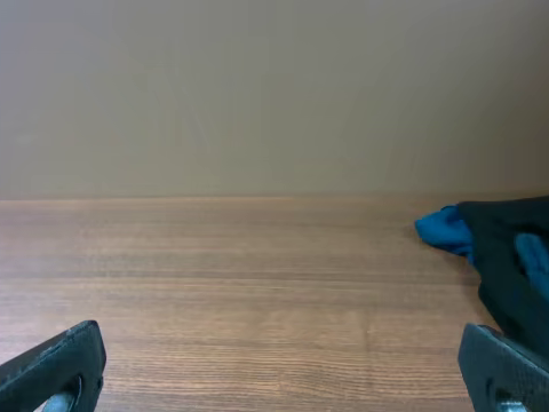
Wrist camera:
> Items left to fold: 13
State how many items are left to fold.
There are 13 items left to fold.
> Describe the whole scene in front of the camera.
A mostly bare surface with a wood-grain finish stretches out in front of a plain, pale wall. A crumpled black and blue item that looks like fabric lies at the right edge, and two dark gripper fingers show at the bottom corners.
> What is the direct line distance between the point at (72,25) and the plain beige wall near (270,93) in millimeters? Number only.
288
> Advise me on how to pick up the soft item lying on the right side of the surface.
Pinch a raised fold firmly between the fingers and lift slowly so that it doesn't slip or drag.
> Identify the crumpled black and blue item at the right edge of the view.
It looks like a bunched-up piece of soft fabric, such as a cloth or garment, though it is partly out of view.
